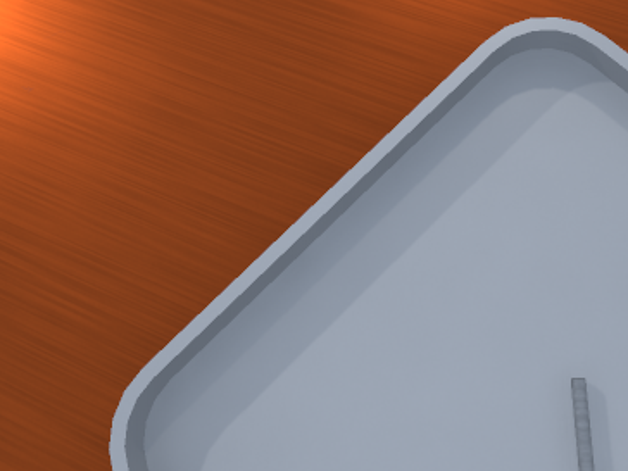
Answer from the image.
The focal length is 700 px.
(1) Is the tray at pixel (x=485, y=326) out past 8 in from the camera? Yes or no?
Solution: no
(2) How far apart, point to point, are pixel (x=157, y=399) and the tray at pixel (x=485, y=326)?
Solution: roughly 3.2 in
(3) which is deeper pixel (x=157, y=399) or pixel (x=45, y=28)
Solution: It's pixel (x=45, y=28).
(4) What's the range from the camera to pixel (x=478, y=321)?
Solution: Estimated at 6.4 in.
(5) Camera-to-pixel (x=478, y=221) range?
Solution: 6.6 in or so.
